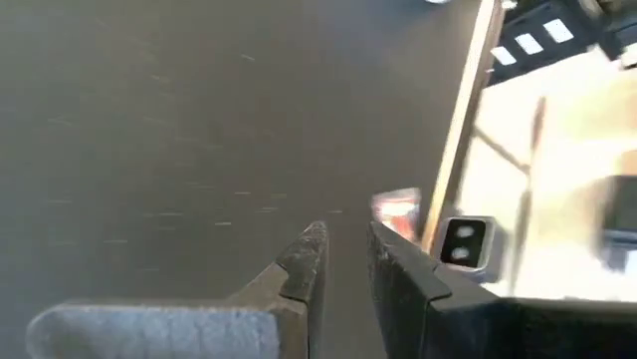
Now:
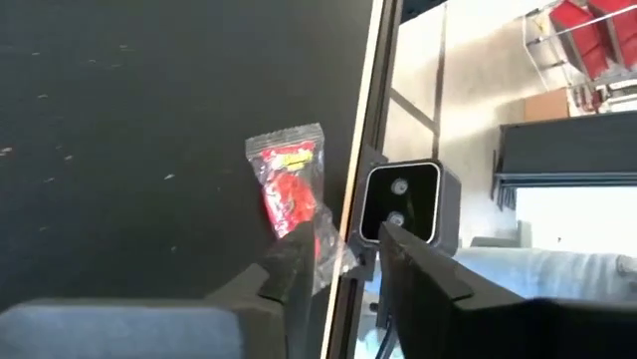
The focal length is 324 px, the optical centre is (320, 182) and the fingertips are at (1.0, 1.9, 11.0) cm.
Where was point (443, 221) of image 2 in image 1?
[489, 256]
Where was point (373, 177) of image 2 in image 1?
[449, 223]
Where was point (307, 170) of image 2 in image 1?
[407, 216]
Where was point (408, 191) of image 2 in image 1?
[473, 236]
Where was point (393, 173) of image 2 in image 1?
[462, 223]
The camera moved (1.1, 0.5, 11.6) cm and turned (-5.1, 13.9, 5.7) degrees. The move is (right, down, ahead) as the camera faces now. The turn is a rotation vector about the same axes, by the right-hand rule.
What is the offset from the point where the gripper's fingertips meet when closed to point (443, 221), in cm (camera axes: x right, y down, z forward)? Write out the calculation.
In image 1: (489, 256)
Lens distortion: small
Without the rotation = (489, 256) rotated by (5.1, -13.9, -5.7) degrees = (402, 209)
Disparity in x = 402 - 443 = -41 px
Pixels from centre = 402 - 320 = 82 px
Depth = (focal length * move right - pixels from centre * move ahead) / disparity = (324 * 1.1 - 82 * 11.6) / (-41) = (356.4 - 951.2) / (-41) = -594.8 / (-41) = 14.5 cm
Right of the camera = (x - centre x) * depth / focal length = (443 - 320) * 14.5 / 324 = 5.5 cm
Down from the camera = (y - centre y) * depth / focal length = (221 - 182) * 14.5 / 324 = 1.7 cm
From the fingertips = (right, down, depth) - fingertips = (5.5, 1.7, 14.5) - (1.0, 1.9, 11.0) = (4.5, -0.2, 3.5) cm
Between the fingers? no
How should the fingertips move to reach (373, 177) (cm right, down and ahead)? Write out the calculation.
In image 1: (449, 223)
Lens distortion: small
Without the rotation = (449, 223) rotated by (5.1, -13.9, -5.7) degrees = (366, 184)
Disparity in x = 366 - 373 = -7 px, too small to triangulate
Depth ≈ 18.1 cm
Right of the camera = (x - centre x) * depth / focal length = (373 - 320) * 18.1 / 324 = 3.0 cm
Down from the camera = (y - centre y) * depth / focal length = (177 - 182) * 18.1 / 324 = -0.3 cm
From the fingertips = (right, down, depth) - fingertips = (3.0, -0.3, 18.1) - (1.0, 1.9, 11.0) = (2.0, -2.2, 7.1) cm
Between the fingers? no
